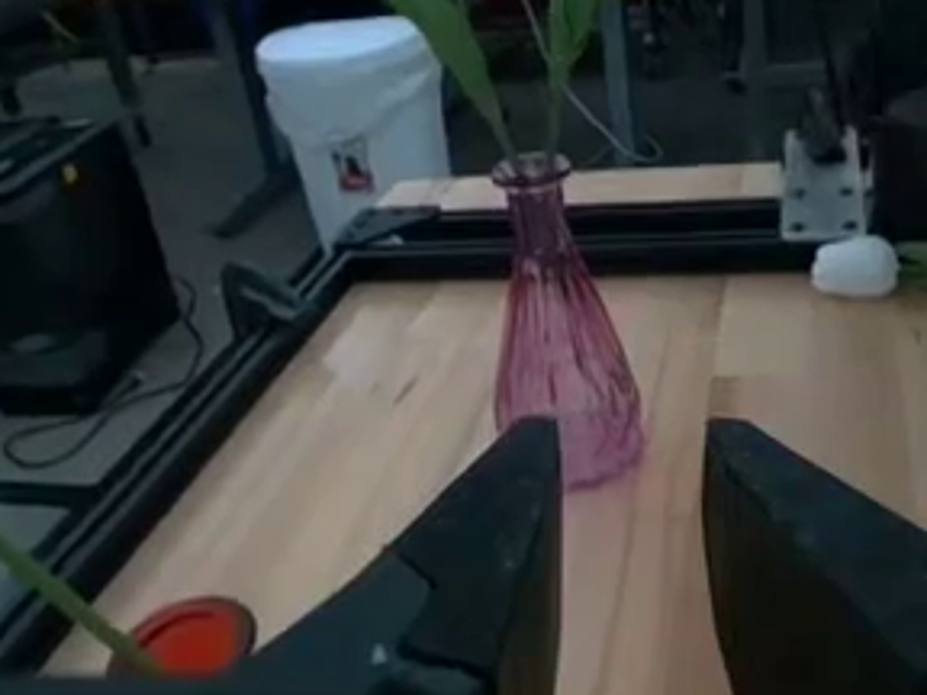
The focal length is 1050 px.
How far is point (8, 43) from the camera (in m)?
3.703
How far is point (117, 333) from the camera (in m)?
2.400
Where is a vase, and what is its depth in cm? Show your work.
Pixel: (561, 381)
Endpoints: (531, 157), (579, 488)
Size in pixels = sqrt((579 - 531)**2 + (488 - 157)**2) = 334 px
Actual size ~ 15.0 cm
Distance from the camera = focal length * actual size / size in pixels = 1050 * 15.0 / 334 = 47.2 cm
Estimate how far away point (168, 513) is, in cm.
50.0
